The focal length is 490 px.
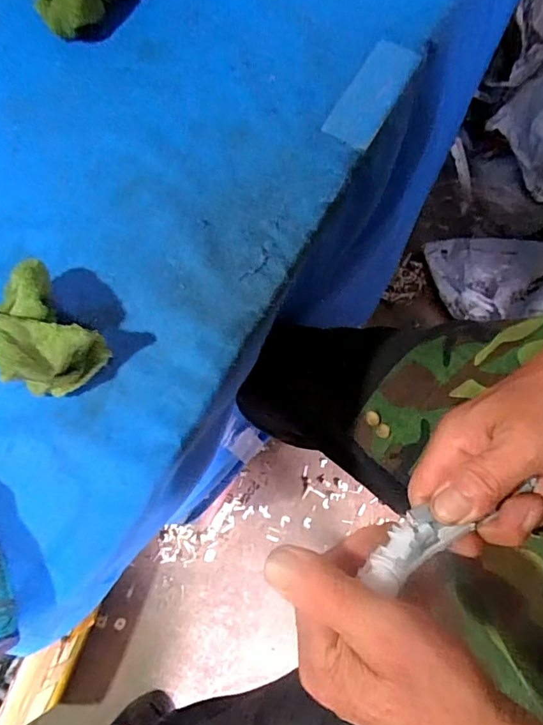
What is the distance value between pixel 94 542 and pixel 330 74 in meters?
0.406

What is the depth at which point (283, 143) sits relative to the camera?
392mm

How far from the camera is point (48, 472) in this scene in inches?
12.47

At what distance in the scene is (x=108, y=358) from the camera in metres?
0.336

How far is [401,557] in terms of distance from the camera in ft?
0.827

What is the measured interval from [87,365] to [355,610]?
0.734 feet

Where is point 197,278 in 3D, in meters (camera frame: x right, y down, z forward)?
(-0.053, -0.061, 0.356)

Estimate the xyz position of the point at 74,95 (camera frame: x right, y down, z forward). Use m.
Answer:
(-0.168, -0.229, 0.430)

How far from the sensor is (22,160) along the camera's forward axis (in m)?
0.417

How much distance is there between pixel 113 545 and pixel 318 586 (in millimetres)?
142

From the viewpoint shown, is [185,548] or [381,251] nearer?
[381,251]

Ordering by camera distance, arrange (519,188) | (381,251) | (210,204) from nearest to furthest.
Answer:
1. (210,204)
2. (381,251)
3. (519,188)

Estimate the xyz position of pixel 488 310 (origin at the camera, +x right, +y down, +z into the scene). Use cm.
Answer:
(43.7, -10.4, 96.0)

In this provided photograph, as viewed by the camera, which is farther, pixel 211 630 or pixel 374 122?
pixel 211 630

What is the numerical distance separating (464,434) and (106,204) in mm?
312

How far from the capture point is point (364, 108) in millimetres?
397

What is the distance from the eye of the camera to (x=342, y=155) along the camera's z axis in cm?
38.1

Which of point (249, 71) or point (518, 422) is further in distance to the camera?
point (249, 71)

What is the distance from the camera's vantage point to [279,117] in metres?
0.403

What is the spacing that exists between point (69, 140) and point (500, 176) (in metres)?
0.819

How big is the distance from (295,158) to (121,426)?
24.2 centimetres

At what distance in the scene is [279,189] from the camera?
14.77 inches

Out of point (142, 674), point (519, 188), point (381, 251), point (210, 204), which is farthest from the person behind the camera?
point (519, 188)
